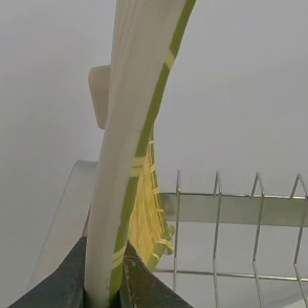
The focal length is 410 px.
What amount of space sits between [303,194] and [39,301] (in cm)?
53.6

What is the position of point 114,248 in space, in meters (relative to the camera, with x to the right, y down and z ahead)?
(-0.009, 0.022, 0.092)

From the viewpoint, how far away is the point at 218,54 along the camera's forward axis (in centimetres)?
42.4

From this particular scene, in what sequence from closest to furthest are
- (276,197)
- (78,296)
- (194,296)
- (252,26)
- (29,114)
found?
(78,296) → (276,197) → (29,114) → (252,26) → (194,296)

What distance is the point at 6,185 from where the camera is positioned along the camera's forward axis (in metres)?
0.38

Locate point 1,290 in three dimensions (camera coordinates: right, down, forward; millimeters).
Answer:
(-172, 154, 436)

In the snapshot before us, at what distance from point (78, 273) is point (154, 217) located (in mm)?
199

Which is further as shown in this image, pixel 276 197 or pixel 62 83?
pixel 62 83

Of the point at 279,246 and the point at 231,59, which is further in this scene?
the point at 279,246

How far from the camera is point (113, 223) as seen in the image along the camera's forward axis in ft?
0.30

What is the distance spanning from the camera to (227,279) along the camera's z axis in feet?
1.97

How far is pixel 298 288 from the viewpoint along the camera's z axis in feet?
2.24

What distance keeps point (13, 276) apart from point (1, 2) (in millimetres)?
280

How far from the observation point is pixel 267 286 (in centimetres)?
65.8

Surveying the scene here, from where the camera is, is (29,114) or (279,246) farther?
(279,246)

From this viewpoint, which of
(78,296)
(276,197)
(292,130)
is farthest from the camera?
(292,130)

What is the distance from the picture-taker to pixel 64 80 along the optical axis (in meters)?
0.37

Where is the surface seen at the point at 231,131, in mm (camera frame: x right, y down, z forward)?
(84, -24, 474)

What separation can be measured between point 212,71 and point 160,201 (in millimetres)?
169

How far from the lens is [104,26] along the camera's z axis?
36.2 centimetres

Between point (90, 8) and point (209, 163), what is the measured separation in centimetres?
21.8

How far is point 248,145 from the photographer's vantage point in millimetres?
495

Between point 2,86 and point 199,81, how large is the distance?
19.2 cm
